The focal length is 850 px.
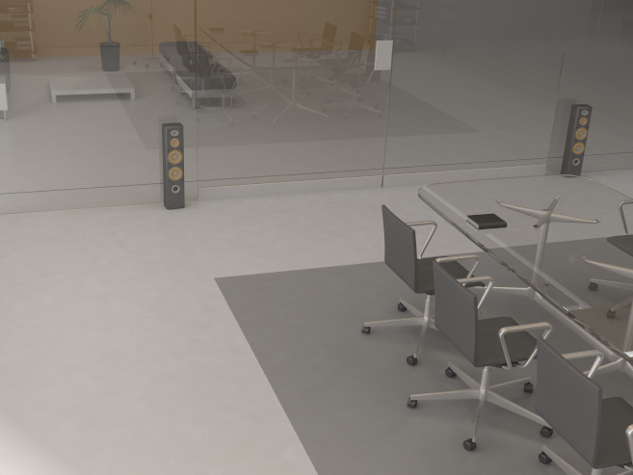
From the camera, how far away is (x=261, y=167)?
24.2ft

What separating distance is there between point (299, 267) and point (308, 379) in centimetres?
151

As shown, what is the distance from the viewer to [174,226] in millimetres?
6731

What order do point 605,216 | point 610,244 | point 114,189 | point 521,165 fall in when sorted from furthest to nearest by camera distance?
1. point 521,165
2. point 114,189
3. point 605,216
4. point 610,244

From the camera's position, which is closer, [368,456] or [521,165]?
[368,456]

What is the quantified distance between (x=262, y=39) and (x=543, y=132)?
2.94 m

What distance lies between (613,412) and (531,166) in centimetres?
478

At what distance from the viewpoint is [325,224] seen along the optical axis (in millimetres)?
6933

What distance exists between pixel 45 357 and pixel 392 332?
6.77 ft

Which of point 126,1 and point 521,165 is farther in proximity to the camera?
point 521,165

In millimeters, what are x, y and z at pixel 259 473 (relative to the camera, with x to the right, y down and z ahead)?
(-264, 1096, 3944)

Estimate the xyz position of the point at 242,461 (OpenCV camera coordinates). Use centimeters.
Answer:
(-35, 106, 402)

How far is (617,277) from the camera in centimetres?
443

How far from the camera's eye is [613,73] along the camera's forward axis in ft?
27.0

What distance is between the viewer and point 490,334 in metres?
4.41

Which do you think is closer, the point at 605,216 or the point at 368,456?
the point at 368,456

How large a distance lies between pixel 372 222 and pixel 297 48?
157cm

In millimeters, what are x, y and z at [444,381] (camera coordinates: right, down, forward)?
(712, 800, 4776)

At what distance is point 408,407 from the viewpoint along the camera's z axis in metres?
4.52

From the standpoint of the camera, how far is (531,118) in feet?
26.6

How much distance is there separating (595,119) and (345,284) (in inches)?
150

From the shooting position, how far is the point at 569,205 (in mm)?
5418

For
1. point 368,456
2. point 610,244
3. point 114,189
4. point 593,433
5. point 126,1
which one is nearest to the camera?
point 593,433
